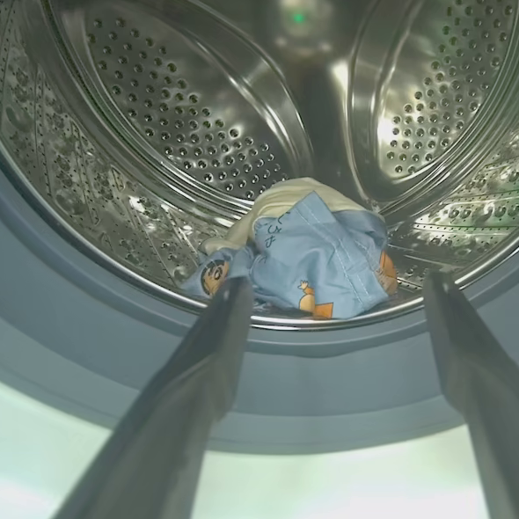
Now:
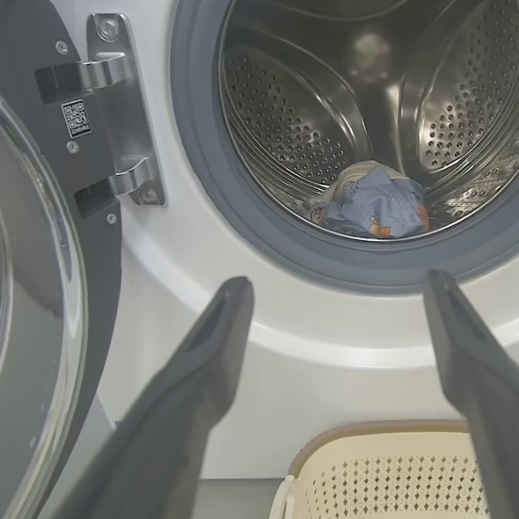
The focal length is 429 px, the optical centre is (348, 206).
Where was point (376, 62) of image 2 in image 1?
[314, 27]
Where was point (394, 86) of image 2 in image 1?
[341, 64]
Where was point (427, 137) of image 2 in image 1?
[389, 135]
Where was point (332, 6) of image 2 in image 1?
out of view
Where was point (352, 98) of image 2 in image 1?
[280, 82]
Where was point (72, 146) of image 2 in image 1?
out of view
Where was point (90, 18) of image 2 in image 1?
out of view
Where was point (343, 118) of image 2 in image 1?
[270, 110]
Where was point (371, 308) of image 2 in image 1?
[300, 472]
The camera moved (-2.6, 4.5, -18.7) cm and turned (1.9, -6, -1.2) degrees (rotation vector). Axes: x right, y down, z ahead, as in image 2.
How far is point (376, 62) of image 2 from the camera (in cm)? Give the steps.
Same point in image 1: (314, 27)
Lens distortion: small
Corrected for the turn = (314, 27) rotated by (-1.9, 6, 1.2) degrees = (363, 44)
Shift in y = 44 − 62 = -18 px
Pixels from centre = 44 − 206 = -162 px
Depth = (focal length × move down − pixels from centre × move ahead) / shift = (429 × 4.5 − (-162) × (-18.7)) / (-18) = (1930.5 − 3029.4) / (-18) = -1098.9 / (-18) = 61.1 cm
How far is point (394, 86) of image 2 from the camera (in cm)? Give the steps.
Same point in image 1: (341, 64)
Lens distortion: small
Corrected for the turn = (341, 64) rotated by (-1.9, 6, 1.2) degrees = (389, 79)
Shift in y = 79 − 86 = -7 px, too small to triangulate
Depth ≈ 62.1 cm
